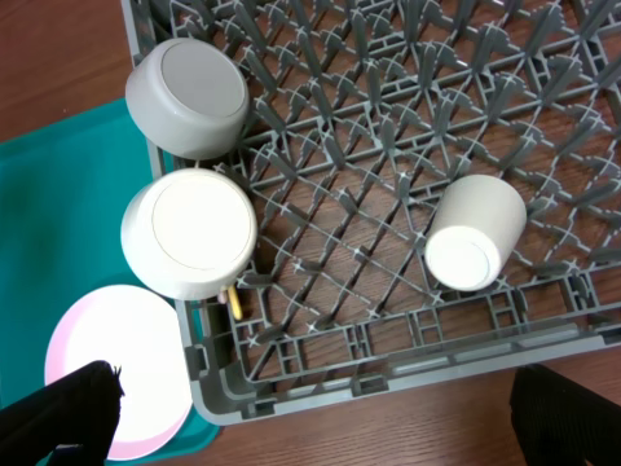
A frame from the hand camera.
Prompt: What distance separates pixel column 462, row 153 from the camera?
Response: approximately 421 millimeters

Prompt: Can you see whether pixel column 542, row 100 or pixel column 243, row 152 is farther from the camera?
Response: pixel column 243, row 152

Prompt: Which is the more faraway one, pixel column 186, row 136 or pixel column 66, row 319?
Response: pixel column 66, row 319

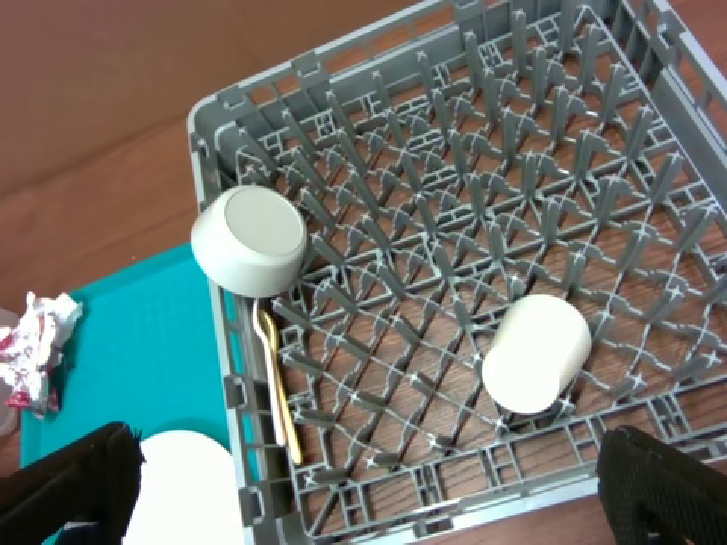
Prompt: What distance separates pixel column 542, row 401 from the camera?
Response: approximately 351 millimeters

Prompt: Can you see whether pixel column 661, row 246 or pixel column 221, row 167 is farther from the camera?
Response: pixel column 221, row 167

